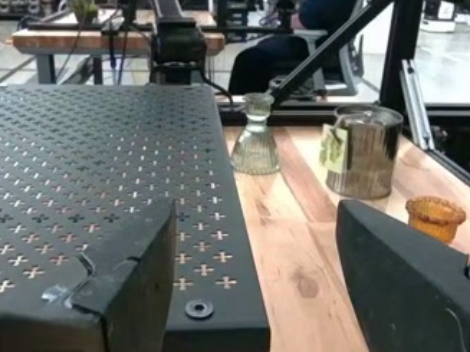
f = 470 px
Q: how far left-right is the black perforated rack at x=12, y=216 relative to the hand
Tell me briefly.
A: 3.9 inches to the left, approximately.
Q: How far forward, along the gripper's axis, is the black perforated rack at x=12, y=216 from the tips of the jaws? Tell me briefly.
A: Around 3.3 inches to go.
